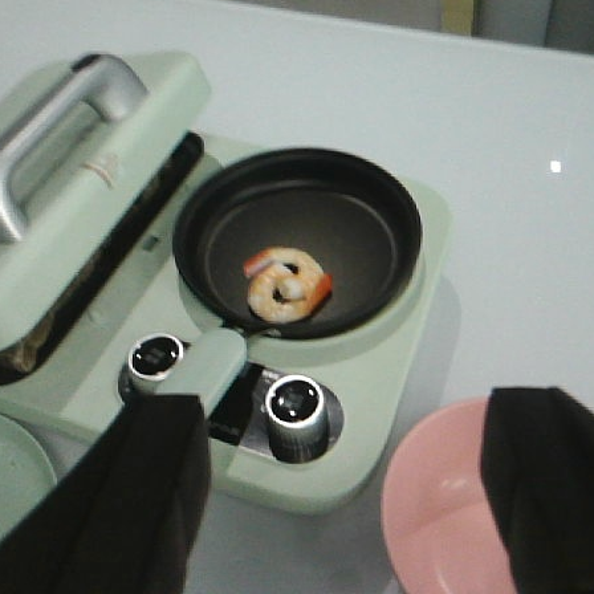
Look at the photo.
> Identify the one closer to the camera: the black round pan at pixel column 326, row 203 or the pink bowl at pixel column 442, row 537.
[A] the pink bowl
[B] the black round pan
[A] the pink bowl
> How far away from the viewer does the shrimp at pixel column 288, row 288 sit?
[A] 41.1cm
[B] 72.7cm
[A] 41.1cm
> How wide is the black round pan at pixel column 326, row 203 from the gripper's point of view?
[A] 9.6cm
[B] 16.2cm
[B] 16.2cm
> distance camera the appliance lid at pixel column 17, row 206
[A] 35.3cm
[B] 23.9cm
[A] 35.3cm
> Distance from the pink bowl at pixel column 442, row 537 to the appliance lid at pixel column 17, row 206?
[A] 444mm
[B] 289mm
[B] 289mm
